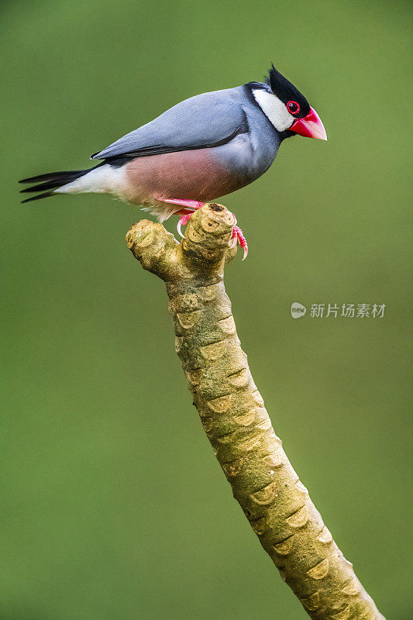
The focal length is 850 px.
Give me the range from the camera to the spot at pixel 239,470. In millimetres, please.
approx. 350 mm

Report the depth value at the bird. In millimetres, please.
approx. 371 mm

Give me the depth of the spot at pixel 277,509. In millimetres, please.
approx. 349 mm

